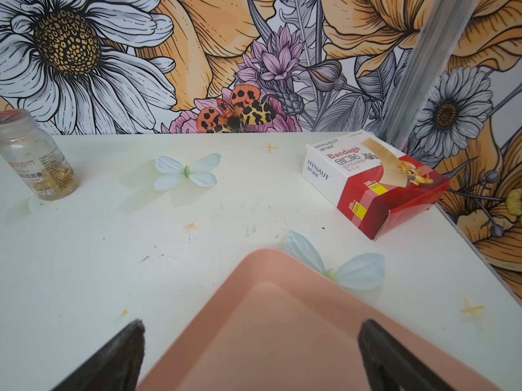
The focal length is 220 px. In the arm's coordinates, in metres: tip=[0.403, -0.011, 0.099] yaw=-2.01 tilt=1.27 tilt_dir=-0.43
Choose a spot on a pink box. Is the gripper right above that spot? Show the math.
Pink box: pixel (269, 332)
Where the gripper would land: (253, 375)
Offset right in the picture ≈ 0.014 m
Offset up in the picture ≈ 0.027 m
Picture right, in the arm's axes = (cos(yaw), sin(yaw)) = (cos(-2.01), sin(-2.01)) = (-0.425, -0.905)
Picture up, in the arm's axes = (-sin(yaw), cos(yaw)) = (0.905, -0.425)
Move = offset right × picture right + offset up × picture up = 0.014 × (-0.425, -0.905) + 0.027 × (0.905, -0.425) = (0.018, -0.024) m
Goal = tip + move = (0.403, -0.011) + (0.018, -0.024) = (0.421, -0.035) m
Distance to move = √(0.018² + (-0.024)²) = 0.030 m
Lined up (within 0.02 m)? 0.030 ≥ 0.02, so no
